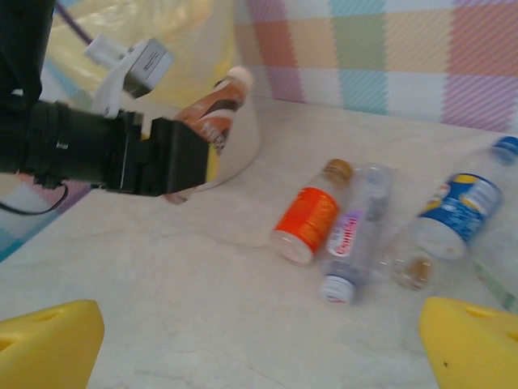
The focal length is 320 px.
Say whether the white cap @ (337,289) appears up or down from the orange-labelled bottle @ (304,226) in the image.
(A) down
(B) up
(A) down
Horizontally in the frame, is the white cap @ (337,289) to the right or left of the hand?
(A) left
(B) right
(B) right
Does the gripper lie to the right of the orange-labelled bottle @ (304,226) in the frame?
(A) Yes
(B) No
(B) No
